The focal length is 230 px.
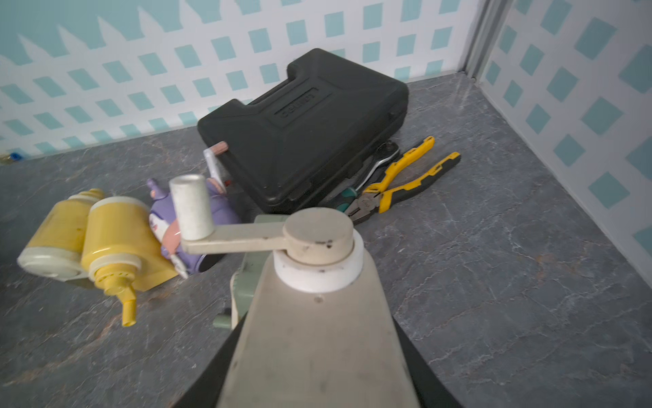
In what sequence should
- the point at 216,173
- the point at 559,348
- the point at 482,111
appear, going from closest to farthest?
the point at 559,348
the point at 216,173
the point at 482,111

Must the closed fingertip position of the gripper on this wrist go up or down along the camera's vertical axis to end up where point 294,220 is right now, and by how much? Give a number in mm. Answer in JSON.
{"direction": "up", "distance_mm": 42}

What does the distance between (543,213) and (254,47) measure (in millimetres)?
442

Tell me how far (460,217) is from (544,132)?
20.2 cm

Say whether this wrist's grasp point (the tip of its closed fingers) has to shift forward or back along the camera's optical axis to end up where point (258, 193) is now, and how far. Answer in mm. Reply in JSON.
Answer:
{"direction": "forward", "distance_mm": 136}

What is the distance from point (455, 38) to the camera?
38.8cm

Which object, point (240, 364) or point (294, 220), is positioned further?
point (294, 220)

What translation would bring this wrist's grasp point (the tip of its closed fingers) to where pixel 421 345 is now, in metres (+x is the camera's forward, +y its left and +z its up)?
(0.101, -0.086, -0.067)

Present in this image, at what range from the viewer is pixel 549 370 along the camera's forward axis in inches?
6.93

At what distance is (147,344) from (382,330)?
0.878ft

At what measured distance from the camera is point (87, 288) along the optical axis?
26.9 cm

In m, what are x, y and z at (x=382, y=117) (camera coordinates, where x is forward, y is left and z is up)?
(0.276, -0.075, 0.091)

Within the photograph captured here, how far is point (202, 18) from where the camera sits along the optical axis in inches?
13.23

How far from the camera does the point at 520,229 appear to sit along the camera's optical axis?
0.236 metres

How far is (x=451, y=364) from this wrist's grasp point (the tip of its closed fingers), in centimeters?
15.9

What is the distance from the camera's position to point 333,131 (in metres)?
0.261

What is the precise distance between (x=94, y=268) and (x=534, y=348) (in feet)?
1.201

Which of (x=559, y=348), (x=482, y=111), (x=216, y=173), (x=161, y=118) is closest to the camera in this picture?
(x=559, y=348)

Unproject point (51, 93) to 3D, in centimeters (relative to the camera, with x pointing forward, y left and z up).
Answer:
(39.0, 46.2, 16.6)

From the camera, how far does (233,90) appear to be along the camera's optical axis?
422mm

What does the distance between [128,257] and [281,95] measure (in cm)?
24.3

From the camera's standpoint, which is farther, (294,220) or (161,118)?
(161,118)

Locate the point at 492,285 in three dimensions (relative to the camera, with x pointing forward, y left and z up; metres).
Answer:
(0.212, -0.160, -0.076)

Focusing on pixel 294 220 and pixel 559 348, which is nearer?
pixel 294 220

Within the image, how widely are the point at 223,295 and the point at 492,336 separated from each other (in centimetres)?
25.4

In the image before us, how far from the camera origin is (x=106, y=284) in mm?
191

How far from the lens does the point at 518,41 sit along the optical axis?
334 mm
